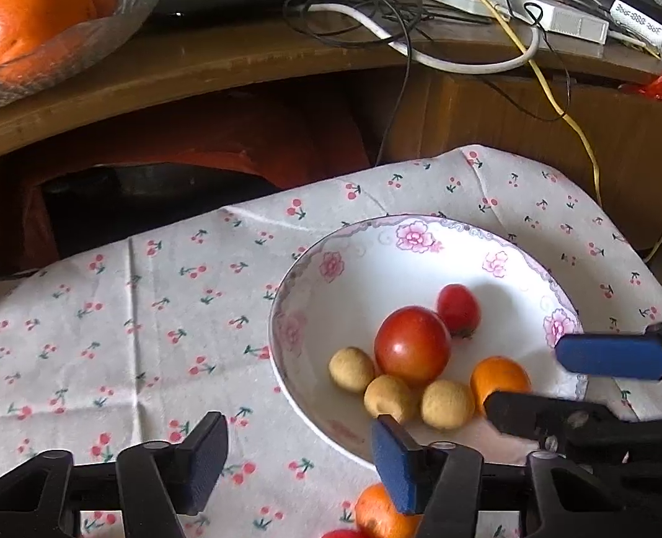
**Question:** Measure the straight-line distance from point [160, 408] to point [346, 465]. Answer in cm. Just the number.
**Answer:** 10.9

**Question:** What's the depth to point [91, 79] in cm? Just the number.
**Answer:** 25.9

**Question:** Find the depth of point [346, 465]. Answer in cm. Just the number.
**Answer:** 22.4

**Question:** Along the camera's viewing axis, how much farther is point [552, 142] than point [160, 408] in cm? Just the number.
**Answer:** 16.9

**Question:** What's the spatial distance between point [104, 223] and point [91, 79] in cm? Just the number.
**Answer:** 15.7

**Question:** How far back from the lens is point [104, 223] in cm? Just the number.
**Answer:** 38.1

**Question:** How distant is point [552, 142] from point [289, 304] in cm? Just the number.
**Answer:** 32.0

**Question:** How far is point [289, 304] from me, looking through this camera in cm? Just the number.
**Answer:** 26.2

